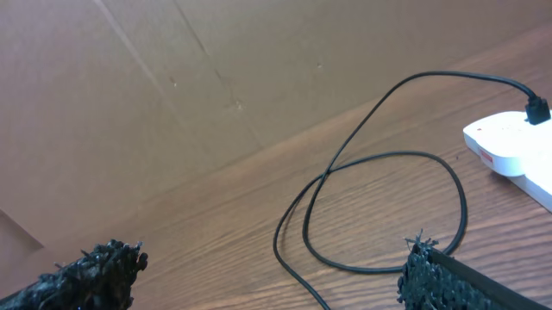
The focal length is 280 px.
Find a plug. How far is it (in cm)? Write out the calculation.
Location: (537, 110)
Edges: (533, 97), (541, 122)
Size in the image = sqrt((541 - 533)^2 + (122 - 97)^2) = 26 px
True size ≈ 2.3 cm
Depth = focal length * true size / size in the image = 280 * 2.3 / 26 = 24.8 cm
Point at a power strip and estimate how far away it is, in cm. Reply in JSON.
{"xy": [511, 142], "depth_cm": 25.1}
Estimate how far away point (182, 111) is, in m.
0.65
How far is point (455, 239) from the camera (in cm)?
25.8
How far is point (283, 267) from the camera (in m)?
0.34
